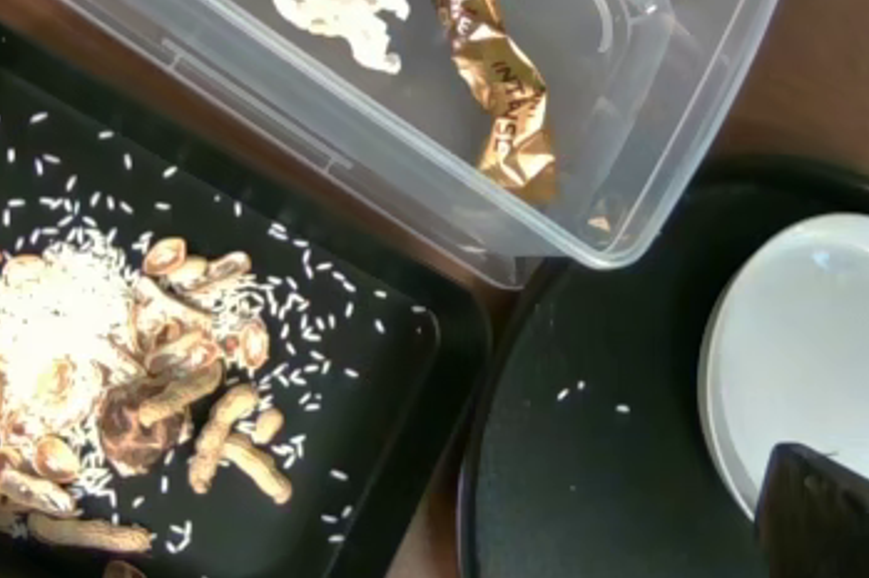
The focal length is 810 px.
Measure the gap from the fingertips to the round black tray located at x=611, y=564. about 35.2 centimeters
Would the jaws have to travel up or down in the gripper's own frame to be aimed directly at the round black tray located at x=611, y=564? down
